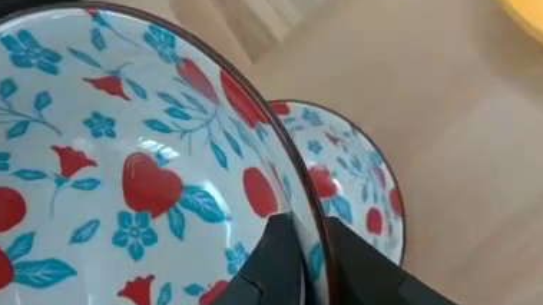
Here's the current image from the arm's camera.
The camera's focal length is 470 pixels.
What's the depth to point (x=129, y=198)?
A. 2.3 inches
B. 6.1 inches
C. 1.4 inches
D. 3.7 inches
B
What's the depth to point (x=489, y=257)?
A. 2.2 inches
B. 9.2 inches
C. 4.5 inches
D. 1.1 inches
B
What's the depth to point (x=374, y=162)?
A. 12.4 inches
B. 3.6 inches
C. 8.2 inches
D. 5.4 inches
C
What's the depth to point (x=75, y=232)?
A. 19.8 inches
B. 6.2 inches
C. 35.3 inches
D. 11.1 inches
B
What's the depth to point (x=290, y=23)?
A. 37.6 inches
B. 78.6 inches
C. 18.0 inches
C
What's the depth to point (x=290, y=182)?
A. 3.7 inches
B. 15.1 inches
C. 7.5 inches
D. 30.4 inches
A
